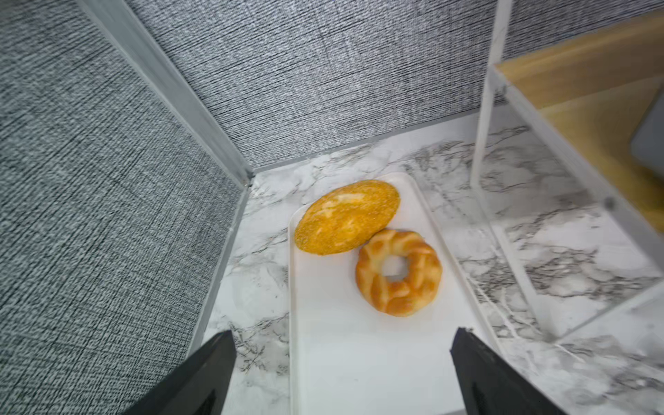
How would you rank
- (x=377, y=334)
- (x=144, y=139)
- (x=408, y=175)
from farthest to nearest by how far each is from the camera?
(x=144, y=139)
(x=408, y=175)
(x=377, y=334)

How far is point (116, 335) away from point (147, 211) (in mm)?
181

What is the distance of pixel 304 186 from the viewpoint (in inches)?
17.27

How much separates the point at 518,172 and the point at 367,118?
0.922ft

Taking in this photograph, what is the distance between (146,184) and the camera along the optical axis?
0.407 meters

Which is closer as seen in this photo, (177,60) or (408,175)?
(408,175)

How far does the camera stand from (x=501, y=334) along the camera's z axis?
22.7 centimetres

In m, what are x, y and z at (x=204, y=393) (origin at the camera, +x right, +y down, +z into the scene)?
(-0.045, 0.057, 0.077)

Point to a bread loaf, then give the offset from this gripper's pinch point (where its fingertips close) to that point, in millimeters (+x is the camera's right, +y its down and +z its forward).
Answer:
[346, 218], offset (10, -42, 210)

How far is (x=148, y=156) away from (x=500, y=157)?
0.583 m

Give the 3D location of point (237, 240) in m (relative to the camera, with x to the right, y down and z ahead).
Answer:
(-0.181, 0.050, 0.412)

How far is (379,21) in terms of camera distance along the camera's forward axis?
38.0 centimetres

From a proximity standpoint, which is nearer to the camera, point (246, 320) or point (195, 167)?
point (246, 320)

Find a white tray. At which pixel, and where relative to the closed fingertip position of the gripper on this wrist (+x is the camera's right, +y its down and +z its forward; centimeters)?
[341,359], offset (0.2, 10.2, 15.9)

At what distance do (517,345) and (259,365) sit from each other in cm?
27.7

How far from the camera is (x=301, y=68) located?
434 millimetres

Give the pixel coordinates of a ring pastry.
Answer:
[398, 273]

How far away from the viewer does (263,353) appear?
0.284m

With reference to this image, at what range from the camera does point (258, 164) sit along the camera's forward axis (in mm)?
576

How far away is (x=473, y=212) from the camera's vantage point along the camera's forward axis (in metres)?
0.306
